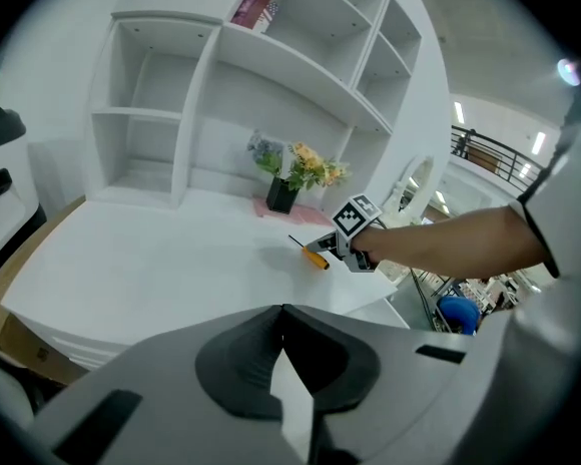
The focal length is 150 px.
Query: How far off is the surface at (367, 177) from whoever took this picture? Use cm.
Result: 63.9
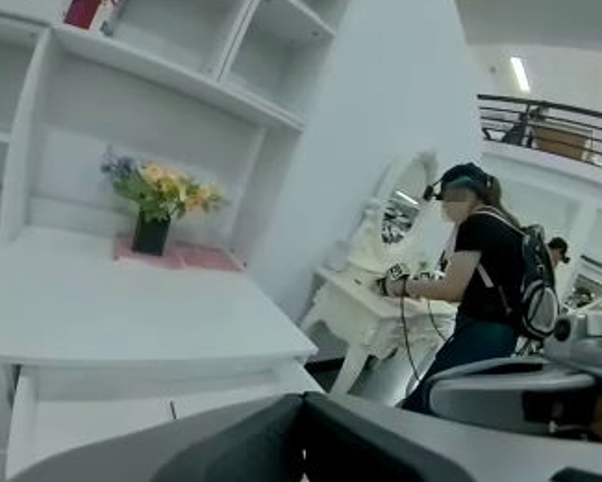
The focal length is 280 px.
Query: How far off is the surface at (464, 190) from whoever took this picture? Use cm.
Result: 110.8
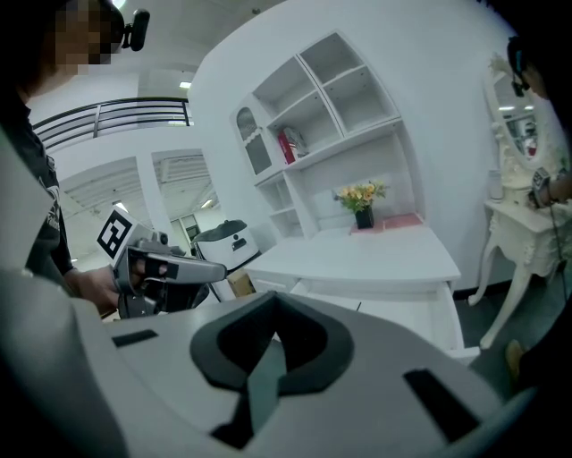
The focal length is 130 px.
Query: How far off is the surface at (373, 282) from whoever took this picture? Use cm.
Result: 36.9
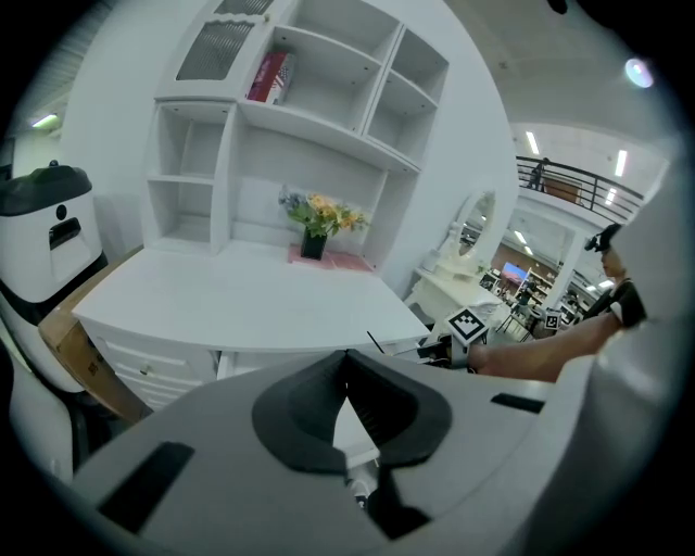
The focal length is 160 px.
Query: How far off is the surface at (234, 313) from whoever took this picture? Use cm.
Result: 33.1
